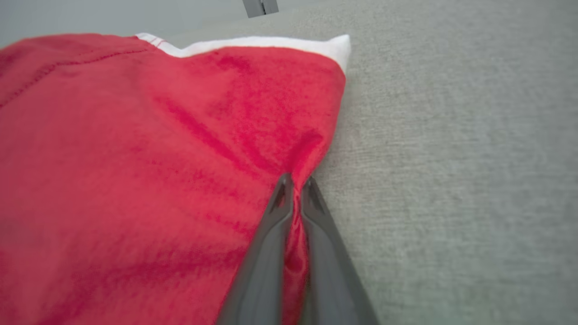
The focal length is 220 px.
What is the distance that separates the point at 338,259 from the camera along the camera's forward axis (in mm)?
62

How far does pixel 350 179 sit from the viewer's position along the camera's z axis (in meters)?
0.093

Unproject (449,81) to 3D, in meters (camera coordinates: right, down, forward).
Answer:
(0.082, -0.041, 0.112)

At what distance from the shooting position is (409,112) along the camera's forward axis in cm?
10.6

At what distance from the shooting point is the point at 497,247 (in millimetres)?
70

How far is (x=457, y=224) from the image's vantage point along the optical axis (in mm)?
76

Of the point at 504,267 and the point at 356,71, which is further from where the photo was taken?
the point at 356,71

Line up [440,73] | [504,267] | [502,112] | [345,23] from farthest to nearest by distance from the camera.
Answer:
1. [345,23]
2. [440,73]
3. [502,112]
4. [504,267]

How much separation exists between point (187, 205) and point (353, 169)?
7.2 centimetres

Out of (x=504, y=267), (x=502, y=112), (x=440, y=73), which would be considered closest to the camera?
(x=504, y=267)

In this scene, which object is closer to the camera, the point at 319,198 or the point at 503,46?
the point at 319,198

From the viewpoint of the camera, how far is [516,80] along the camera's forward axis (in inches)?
4.08

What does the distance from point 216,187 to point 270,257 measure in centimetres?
4.6

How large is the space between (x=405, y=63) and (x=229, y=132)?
0.105 metres

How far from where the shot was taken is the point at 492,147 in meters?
0.088

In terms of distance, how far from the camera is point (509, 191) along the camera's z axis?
0.078 metres

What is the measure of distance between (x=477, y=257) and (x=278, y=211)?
66 mm

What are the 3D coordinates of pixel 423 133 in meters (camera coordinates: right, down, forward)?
(0.059, -0.012, 0.098)

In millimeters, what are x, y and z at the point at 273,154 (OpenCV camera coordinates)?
(-6, -3, 103)

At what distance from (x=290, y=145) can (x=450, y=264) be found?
7.2cm

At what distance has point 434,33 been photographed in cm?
13.9

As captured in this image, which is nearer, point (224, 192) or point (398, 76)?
point (224, 192)

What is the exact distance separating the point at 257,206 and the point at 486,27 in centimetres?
17.4
